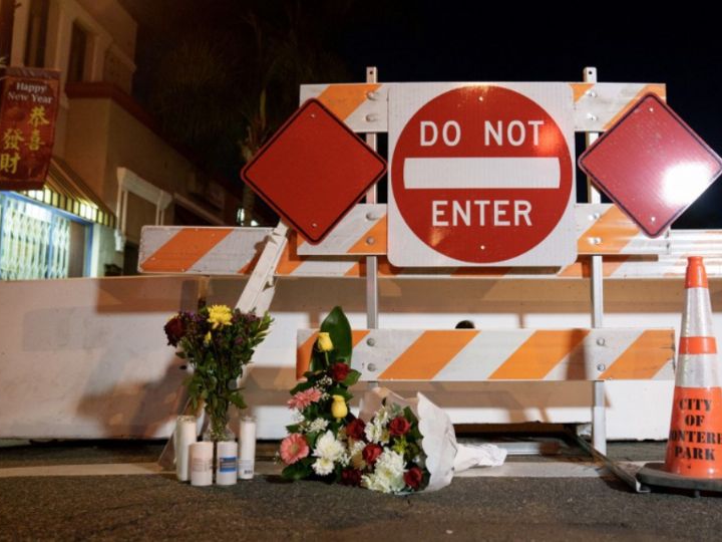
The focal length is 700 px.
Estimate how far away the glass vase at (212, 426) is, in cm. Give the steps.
Edge pixels: (204, 423), (238, 423)
Real span ≈ 17.1 cm
Span in pixels = 238 − 204 = 34 px
Depth = focal length × real span / span in pixels = 700 × 17.1 / 34 = 352.1 cm
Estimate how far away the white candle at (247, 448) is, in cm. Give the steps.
Edge pixels: (247, 416), (246, 480)
Real span ≈ 32.4 cm
Span in pixels = √((247 − 246)² + (480 − 416)²) = 64 px
Depth = focal length × real span / span in pixels = 700 × 32.4 / 64 = 354.4 cm
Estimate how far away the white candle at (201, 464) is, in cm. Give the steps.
Edge pixels: (201, 441), (200, 486)
Real span ≈ 22.0 cm
Span in pixels = √((201 − 200)² + (486 − 441)²) = 45 px
Depth = focal length × real span / span in pixels = 700 × 22.0 / 45 = 342.2 cm
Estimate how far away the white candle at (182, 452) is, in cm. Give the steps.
Edge pixels: (185, 415), (185, 482)
Real span ≈ 33.2 cm
Span in pixels = 482 − 415 = 67 px
Depth = focal length × real span / span in pixels = 700 × 33.2 / 67 = 346.9 cm
